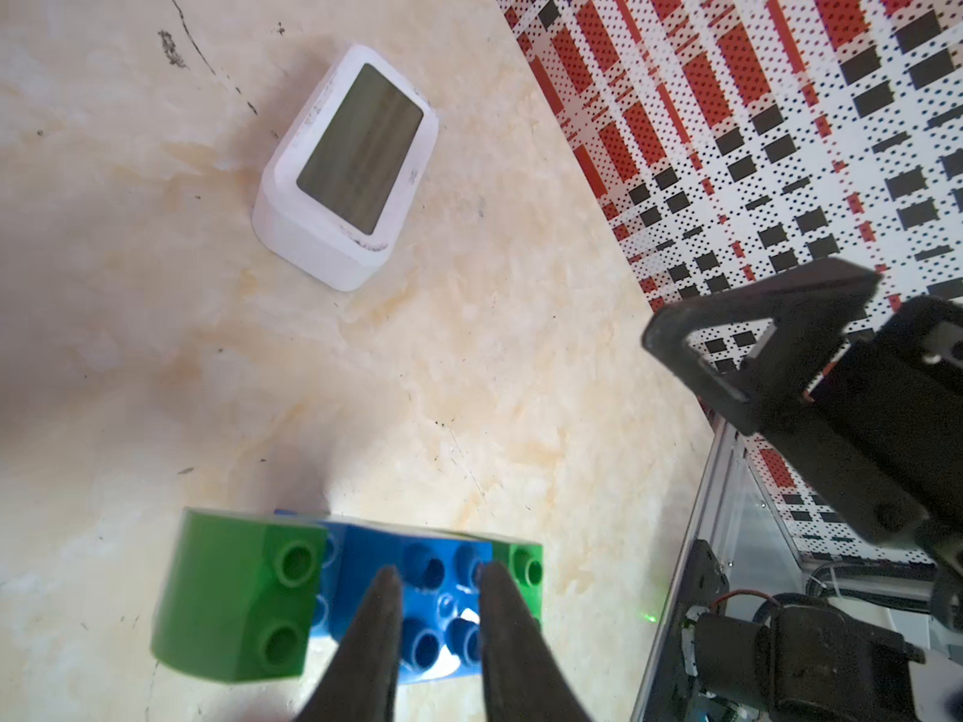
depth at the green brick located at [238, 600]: 3.7 inches
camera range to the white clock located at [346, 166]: 9.0 inches
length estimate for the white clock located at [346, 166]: 5.5 inches
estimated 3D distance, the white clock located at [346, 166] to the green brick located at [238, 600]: 8.0 inches
